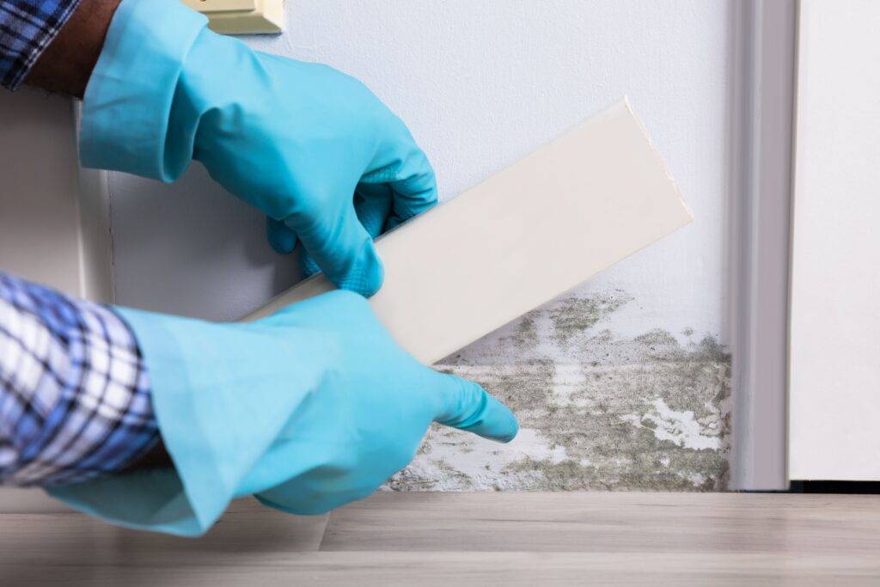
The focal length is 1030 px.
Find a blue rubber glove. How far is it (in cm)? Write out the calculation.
Pixel: (282, 413)
Edge pixels: (49, 491), (482, 389)
Size in pixels = √((482 - 49)² + (491 - 389)²) = 445 px
Actual size ≈ 24.0 cm
Depth = focal length · actual size / size in pixels = 1030 · 24.0 / 445 = 55.6 cm
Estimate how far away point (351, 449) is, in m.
0.599
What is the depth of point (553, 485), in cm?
77.7
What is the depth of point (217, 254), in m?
0.778
